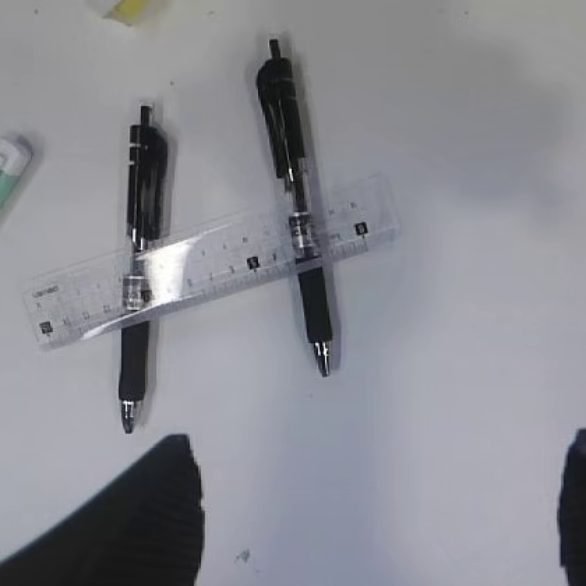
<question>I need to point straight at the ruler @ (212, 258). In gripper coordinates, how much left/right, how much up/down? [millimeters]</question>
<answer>69 mm left, then 32 mm down</answer>
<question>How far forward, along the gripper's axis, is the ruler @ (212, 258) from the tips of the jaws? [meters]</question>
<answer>0.187 m</answer>
